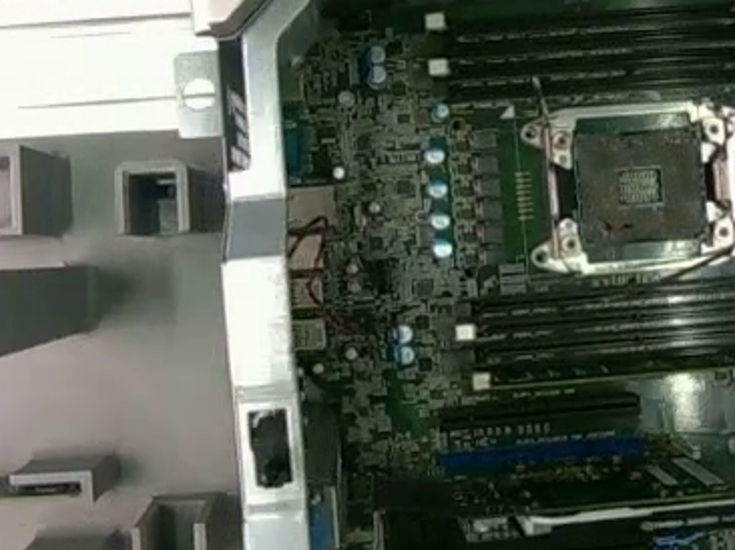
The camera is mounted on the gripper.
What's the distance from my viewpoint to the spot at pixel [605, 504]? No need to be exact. The spot at pixel [605, 504] lies at roughly 12 in from the camera.
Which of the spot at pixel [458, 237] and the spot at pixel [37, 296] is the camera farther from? Out of the spot at pixel [458, 237] and the spot at pixel [37, 296], the one further from the camera is the spot at pixel [458, 237].
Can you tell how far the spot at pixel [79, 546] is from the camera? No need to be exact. The camera is separated from the spot at pixel [79, 546] by 14 in.
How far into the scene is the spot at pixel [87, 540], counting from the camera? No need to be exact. From the lens, the spot at pixel [87, 540] is about 14 in away.
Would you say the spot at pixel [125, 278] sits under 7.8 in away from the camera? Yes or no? No.
